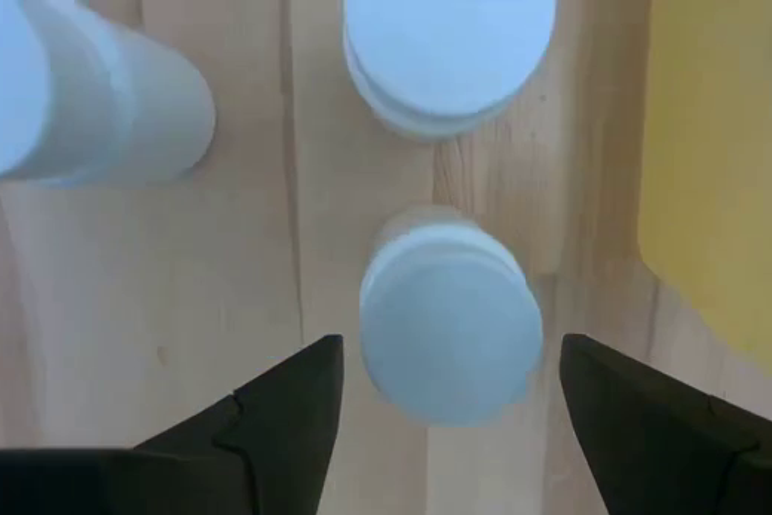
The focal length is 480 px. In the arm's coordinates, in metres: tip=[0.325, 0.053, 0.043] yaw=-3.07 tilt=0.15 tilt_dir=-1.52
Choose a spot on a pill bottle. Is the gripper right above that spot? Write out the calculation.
Pill bottle: at (450, 327)
Spot straight below the gripper: (454, 351)
Error right in the picture ≈ -0.003 m
Error up in the picture ≈ 0.010 m
Picture right, in the arm's axes = (cos(yaw), sin(yaw)) = (cos(-3.07), sin(-3.07)) = (-0.997, -0.072)
Picture up, in the arm's axes = (-sin(yaw), cos(yaw)) = (0.072, -0.997)
Move = error right · picture right + error up · picture up = -0.003 · (-0.997, -0.072) + 0.010 · (0.072, -0.997) = (0.004, -0.010) m
Target = tip + move = (0.325, 0.053) + (0.004, -0.010) = (0.329, 0.043) m
Length of the move = √(0.004² + (-0.010)²) = 0.011 m
Lined up (within 0.02 m)? 0.011 < 0.02, so yes
